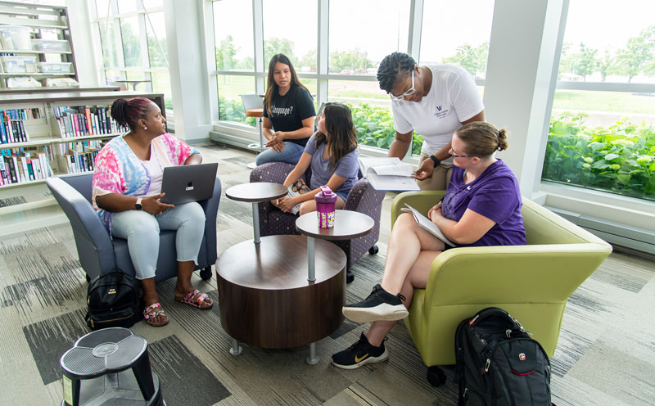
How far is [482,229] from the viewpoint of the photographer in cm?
165

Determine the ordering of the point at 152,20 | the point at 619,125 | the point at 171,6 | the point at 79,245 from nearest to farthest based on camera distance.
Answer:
1. the point at 79,245
2. the point at 619,125
3. the point at 171,6
4. the point at 152,20

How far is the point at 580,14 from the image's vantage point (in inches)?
127

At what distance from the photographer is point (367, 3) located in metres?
4.71

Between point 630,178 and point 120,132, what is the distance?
4.48 m

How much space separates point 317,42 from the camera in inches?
204

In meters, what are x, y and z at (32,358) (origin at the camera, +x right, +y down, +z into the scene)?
(-1.38, 0.73, 1.91)

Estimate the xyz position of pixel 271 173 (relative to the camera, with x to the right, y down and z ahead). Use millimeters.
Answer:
(-401, -208, 2936)

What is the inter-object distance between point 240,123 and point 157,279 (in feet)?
16.1

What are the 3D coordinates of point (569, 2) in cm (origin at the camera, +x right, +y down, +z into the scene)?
(189, -157, 321)

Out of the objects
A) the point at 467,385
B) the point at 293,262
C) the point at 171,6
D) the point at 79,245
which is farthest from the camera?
the point at 171,6

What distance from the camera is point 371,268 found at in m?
2.81

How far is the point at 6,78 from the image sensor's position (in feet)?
21.6

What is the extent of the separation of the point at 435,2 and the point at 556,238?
3.20 m

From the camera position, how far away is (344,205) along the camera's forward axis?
2.48m

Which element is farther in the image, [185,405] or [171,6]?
[171,6]

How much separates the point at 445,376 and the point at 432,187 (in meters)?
1.01

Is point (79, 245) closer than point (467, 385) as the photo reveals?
No

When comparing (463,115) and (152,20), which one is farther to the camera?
(152,20)

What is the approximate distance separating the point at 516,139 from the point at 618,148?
808 millimetres

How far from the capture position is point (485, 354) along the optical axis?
1.43 meters

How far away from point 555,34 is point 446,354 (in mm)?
2756

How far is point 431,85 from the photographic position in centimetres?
216
